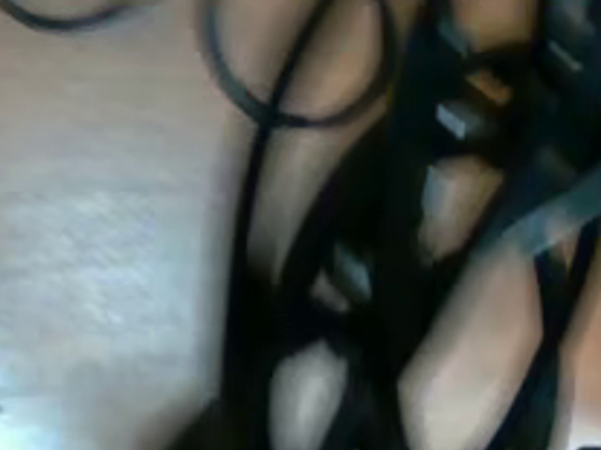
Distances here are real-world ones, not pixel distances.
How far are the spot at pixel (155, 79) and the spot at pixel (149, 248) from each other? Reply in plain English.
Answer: Straight-line distance, the spot at pixel (155, 79) to the spot at pixel (149, 248): 0.065m.
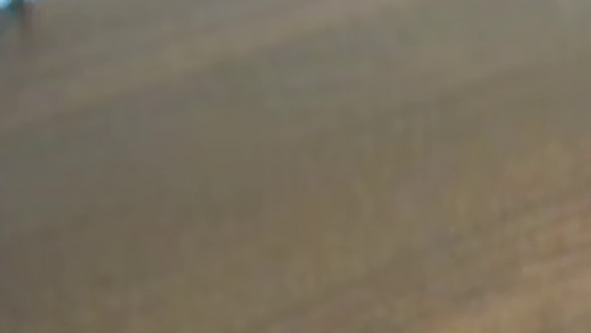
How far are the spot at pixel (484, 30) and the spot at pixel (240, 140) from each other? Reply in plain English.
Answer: Straight-line distance, the spot at pixel (484, 30) to the spot at pixel (240, 140): 0.211m.
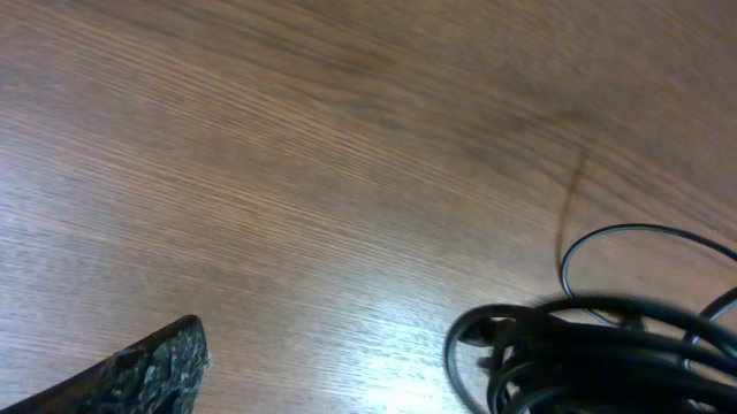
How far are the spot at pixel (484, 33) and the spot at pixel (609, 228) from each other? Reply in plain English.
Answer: Straight-line distance, the spot at pixel (484, 33) to the spot at pixel (609, 228): 0.152m.
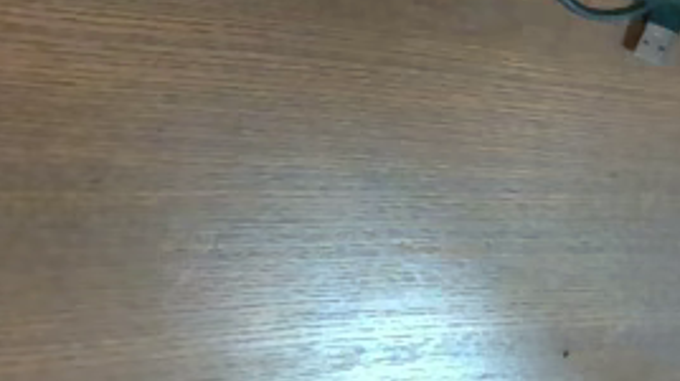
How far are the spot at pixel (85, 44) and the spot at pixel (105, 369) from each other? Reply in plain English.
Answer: Straight-line distance, the spot at pixel (85, 44) to the spot at pixel (105, 369): 0.108m.
